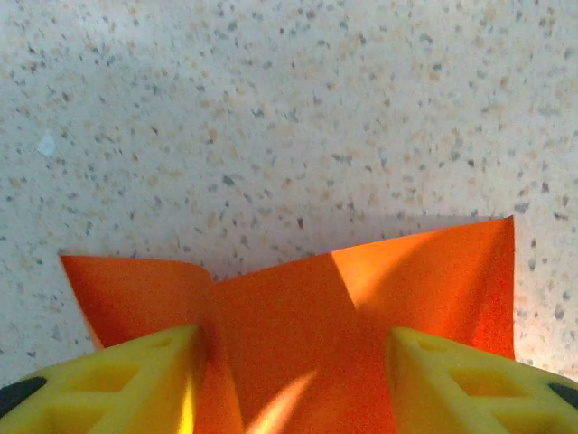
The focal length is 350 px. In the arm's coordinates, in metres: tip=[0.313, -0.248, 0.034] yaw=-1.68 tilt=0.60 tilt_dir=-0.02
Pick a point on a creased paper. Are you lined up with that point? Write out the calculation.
Creased paper: pixel (298, 298)
Where the gripper would land, going straight down: (296, 337)
Offset right in the picture ≈ 0.001 m
Offset up in the picture ≈ 0.011 m
Picture right, in the arm's axes = (cos(yaw), sin(yaw)) = (cos(-1.68), sin(-1.68)) = (-0.109, -0.994)
Picture up, in the arm's axes = (-sin(yaw), cos(yaw)) = (0.994, -0.109)
Move = offset right × picture right + offset up × picture up = 0.001 × (-0.109, -0.994) + 0.011 × (0.994, -0.109) = (0.011, -0.002) m
New position = tip + move = (0.313, -0.248) + (0.011, -0.002) = (0.324, -0.250) m
Distance to move = √(0.011² + (-0.002)²) = 0.011 m
Lined up (within 0.02 m)? 0.011 < 0.02, so yes
